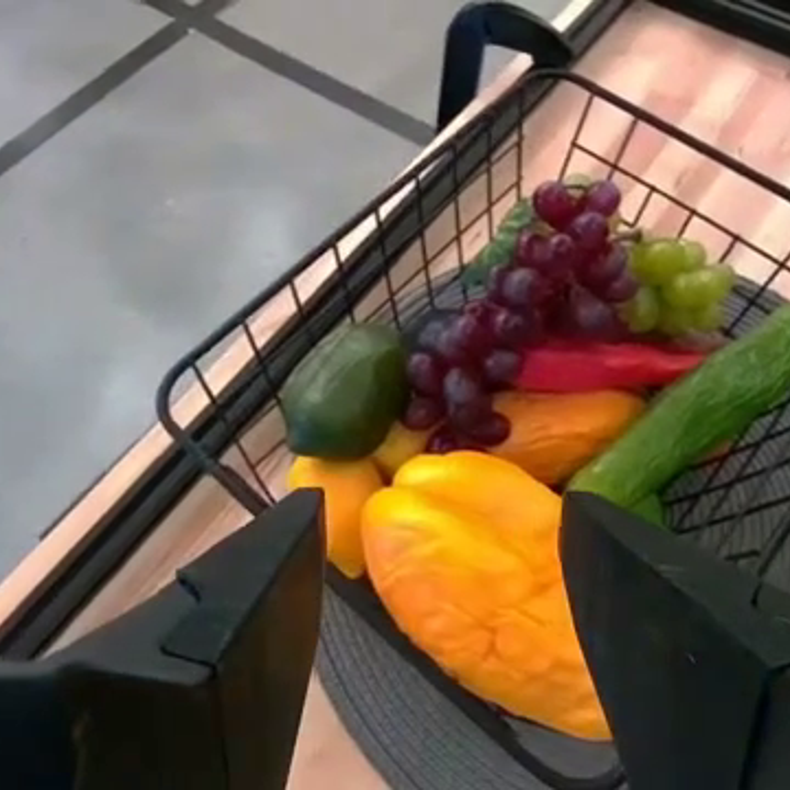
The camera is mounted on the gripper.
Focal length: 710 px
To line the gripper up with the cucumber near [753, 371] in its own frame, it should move 0.152 metres right and 0.041 metres down.
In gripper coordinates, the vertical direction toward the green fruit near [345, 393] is down.
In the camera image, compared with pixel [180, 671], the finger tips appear higher.
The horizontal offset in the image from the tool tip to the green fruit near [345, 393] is 0.032 metres left.
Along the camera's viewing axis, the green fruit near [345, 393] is 0.334 metres out.
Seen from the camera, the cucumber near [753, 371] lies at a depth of 0.319 metres.
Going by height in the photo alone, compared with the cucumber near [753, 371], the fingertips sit lower.
